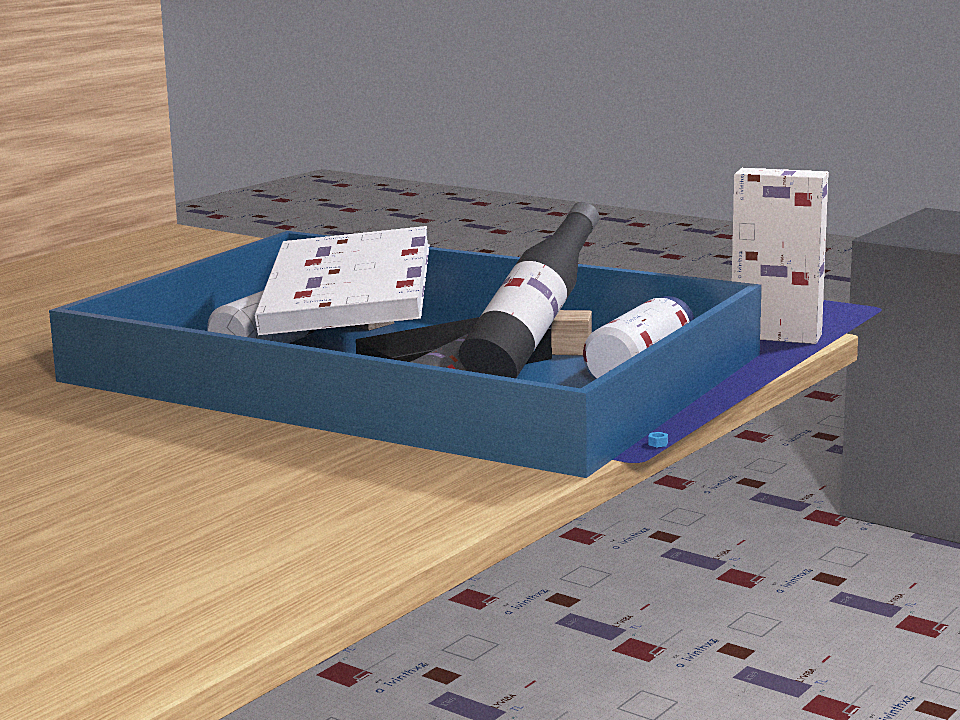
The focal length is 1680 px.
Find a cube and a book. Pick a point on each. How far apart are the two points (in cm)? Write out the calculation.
Cube: pixel (570, 332), depth ≈ 173.9 cm
Book: pixel (345, 281), depth ≈ 172.6 cm
Difference across the image ≈ 23.7 cm
Depth difference = 173.9 - 172.6 = 1.3 cm
Straight-line distance = √(difference across the image² + depth difference²) = √(23.7² + 1.3²) = 23.7 cm
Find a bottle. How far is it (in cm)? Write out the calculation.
Location: (528, 299)
Edge pixels: (509, 274), (560, 308)
Size in the image = √((560 - 509)² + (308 - 274)²) = 61 px
True size ≈ 5.9 cm
Distance from the camera = focal length · true size / size in the image = 1680 · 5.9 / 61 = 162.5 cm
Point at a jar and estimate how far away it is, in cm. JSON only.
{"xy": [633, 333], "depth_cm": 162.3}
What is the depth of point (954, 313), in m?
3.474
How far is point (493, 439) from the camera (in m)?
1.453
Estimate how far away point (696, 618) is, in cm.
328.0
